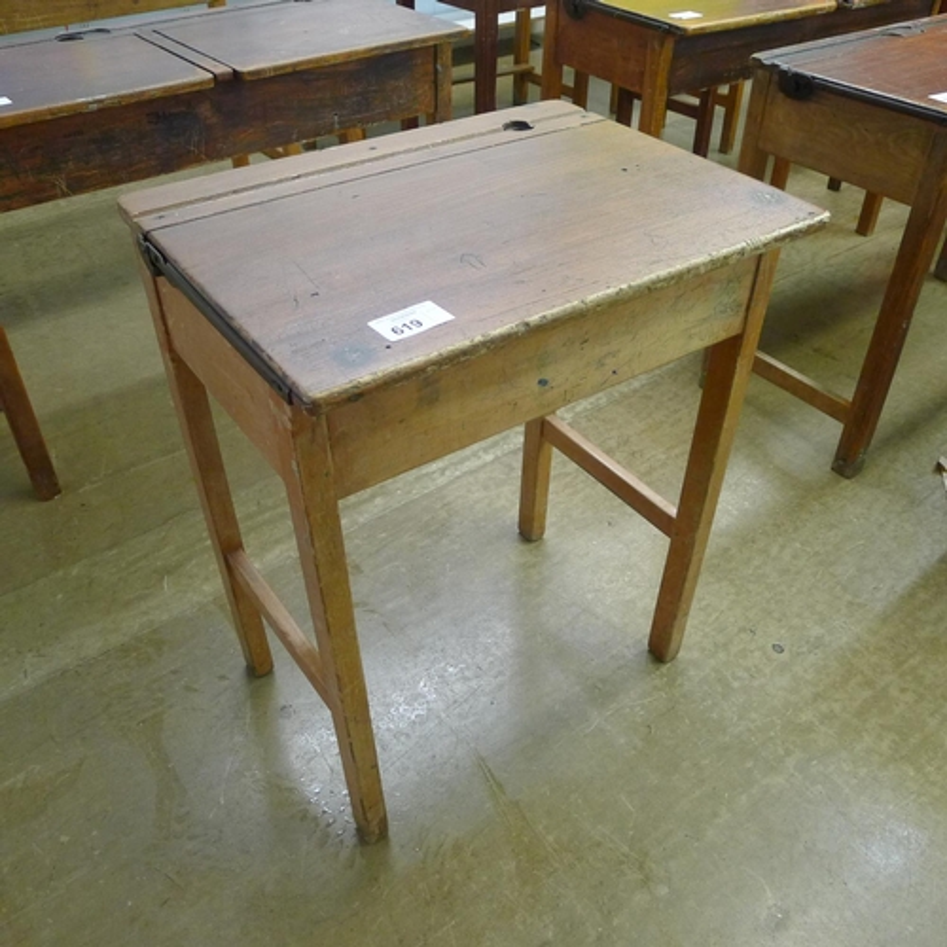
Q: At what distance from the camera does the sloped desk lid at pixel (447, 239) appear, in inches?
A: It's about 50.0 in away.
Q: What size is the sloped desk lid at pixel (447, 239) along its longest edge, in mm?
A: close to 637 mm
